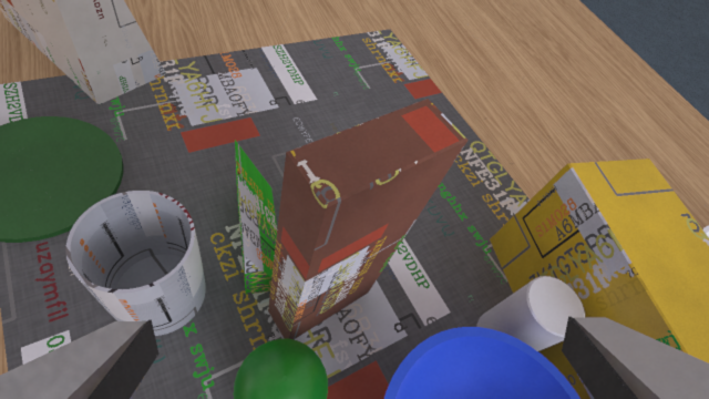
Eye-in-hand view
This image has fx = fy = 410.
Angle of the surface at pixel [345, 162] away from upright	90°
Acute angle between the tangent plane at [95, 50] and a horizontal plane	90°
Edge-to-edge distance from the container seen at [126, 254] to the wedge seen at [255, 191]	2.0cm
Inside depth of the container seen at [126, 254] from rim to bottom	6.1cm
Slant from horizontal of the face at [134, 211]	90°
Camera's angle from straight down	36°
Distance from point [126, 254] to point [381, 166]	16.3cm
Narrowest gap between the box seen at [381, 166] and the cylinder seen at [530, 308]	6.9cm
